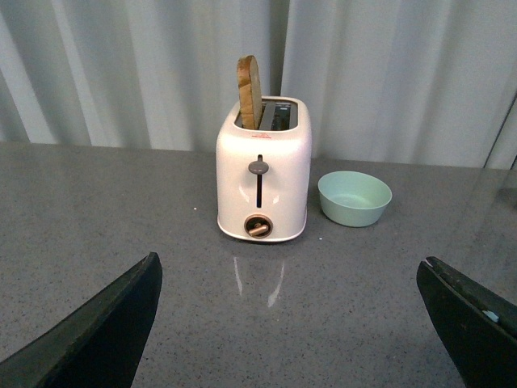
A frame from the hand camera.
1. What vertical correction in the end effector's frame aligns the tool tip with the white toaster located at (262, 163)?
down by 8.6 centimetres
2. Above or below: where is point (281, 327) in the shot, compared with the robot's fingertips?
below
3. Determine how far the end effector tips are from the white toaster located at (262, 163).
28.7 centimetres
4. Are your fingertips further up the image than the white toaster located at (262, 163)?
no
